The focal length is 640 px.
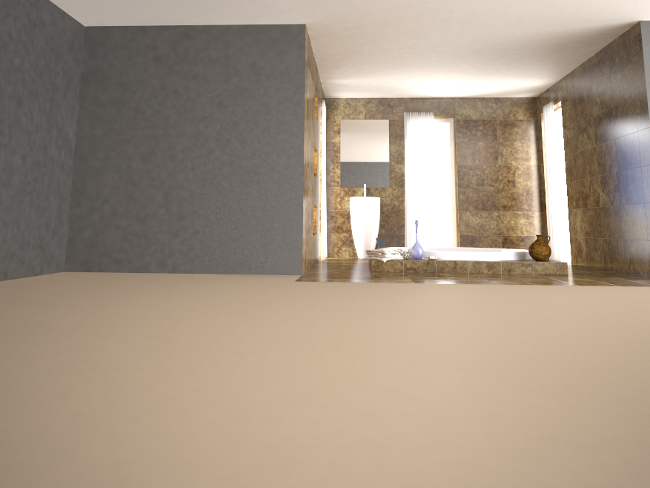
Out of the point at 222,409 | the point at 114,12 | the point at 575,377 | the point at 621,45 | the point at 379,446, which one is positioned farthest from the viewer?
the point at 621,45

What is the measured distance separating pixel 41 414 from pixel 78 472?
427mm

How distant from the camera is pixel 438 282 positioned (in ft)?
18.6

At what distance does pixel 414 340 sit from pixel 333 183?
743cm

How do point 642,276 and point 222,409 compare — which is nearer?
point 222,409

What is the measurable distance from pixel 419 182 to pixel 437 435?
8637 mm

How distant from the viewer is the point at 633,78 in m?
6.36

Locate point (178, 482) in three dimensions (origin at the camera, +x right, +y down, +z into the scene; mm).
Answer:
(-263, 414, 1262)

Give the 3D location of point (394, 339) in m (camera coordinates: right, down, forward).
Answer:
(0.29, 0.38, 2.80)

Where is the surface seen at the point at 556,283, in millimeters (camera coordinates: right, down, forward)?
(1966, 315, 5660)

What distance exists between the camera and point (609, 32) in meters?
6.47

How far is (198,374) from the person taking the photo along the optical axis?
6.91 feet

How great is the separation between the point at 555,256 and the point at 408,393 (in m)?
7.90

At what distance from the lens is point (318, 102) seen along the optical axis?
8381mm

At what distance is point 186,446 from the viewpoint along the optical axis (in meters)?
1.46

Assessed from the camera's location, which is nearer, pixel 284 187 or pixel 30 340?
pixel 30 340

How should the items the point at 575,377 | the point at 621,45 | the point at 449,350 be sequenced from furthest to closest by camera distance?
the point at 621,45 → the point at 449,350 → the point at 575,377

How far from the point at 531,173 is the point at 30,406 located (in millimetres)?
9209

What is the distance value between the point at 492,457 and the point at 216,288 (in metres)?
3.65

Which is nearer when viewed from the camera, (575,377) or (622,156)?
(575,377)

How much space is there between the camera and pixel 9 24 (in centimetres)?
498

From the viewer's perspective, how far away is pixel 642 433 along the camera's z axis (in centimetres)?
158

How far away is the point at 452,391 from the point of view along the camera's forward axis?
1.95 meters
